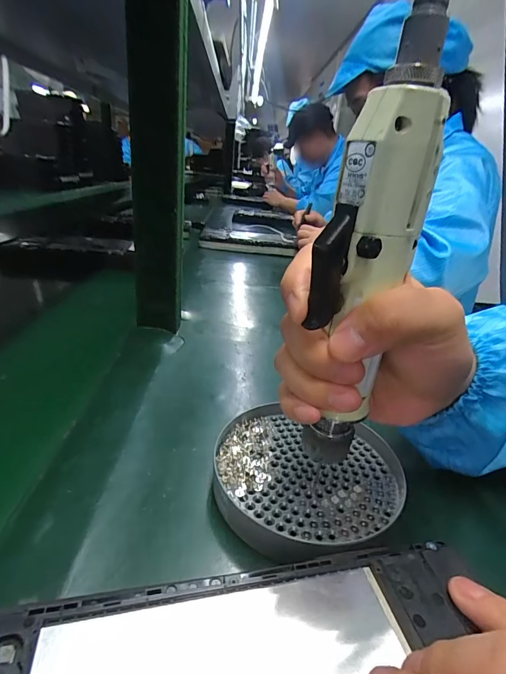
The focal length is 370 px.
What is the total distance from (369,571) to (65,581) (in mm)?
136

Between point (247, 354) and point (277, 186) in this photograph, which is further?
point (277, 186)

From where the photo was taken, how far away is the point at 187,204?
1950mm

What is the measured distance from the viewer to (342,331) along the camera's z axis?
0.520 feet

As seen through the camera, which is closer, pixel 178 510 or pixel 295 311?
pixel 295 311

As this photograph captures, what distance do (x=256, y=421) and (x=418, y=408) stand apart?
0.378ft

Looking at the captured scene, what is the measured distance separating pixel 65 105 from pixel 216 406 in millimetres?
2036

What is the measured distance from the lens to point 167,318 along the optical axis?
0.401 metres

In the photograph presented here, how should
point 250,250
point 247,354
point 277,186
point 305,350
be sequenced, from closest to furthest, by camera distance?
point 305,350, point 247,354, point 250,250, point 277,186

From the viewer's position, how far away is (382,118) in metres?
0.133

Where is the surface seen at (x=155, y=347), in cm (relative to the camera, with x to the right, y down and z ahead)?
(-9.7, 1.0, 37.1)

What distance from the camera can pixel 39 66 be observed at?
135.6 cm

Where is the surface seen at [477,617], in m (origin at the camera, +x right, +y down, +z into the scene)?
(0.085, 0.106, 0.140)

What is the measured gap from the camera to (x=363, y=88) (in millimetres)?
738

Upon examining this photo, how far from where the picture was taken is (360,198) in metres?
0.142

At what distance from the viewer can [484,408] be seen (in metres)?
0.203

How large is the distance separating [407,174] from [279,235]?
85.4 cm

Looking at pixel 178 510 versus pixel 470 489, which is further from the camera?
pixel 470 489

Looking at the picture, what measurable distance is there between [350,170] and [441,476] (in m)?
0.213

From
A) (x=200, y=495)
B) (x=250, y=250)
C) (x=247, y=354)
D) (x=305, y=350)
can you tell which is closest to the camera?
(x=305, y=350)

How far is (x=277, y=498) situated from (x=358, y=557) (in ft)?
0.182

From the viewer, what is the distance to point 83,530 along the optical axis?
0.190 meters

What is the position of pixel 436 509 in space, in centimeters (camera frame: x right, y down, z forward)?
(11.6, 10.9, 23.5)
